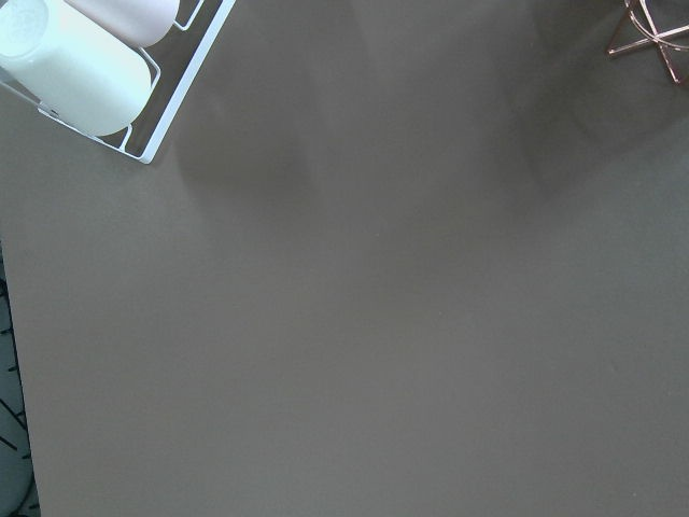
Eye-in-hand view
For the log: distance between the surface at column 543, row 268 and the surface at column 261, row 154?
25.7 centimetres

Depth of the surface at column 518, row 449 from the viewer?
37.1 centimetres

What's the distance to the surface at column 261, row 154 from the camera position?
44.8 centimetres

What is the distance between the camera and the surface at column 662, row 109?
38.9 centimetres

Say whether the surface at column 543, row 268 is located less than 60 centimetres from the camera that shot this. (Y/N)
Y

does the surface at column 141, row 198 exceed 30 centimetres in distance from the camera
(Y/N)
Y

